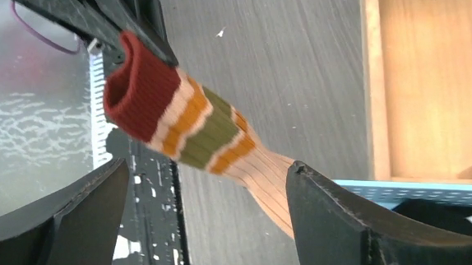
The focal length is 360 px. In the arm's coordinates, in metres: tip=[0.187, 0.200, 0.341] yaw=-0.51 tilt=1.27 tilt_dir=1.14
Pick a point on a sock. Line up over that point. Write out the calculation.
Sock: at (160, 106)
Going straight down, the gripper lands at: (272, 234)
Gap right in the image ≈ -0.038 m
Gap up in the image ≈ 0.052 m
Image right, in the arm's axes = (cos(yaw), sin(yaw)) = (cos(-0.51), sin(-0.51)) = (0.873, -0.488)
Image up, in the arm's axes = (-sin(yaw), cos(yaw)) = (0.488, 0.873)
Move = gap right · image right + gap up · image up = -0.038 · (0.873, -0.488) + 0.052 · (0.488, 0.873) = (-0.008, 0.064) m
Target = tip + move = (0.187, 0.200) + (-0.008, 0.064) = (0.179, 0.264) m
Distance to move = √((-0.008)² + 0.064²) = 0.064 m
Lined up before moving (within 0.02 m)? 0.064 ≥ 0.02, so no
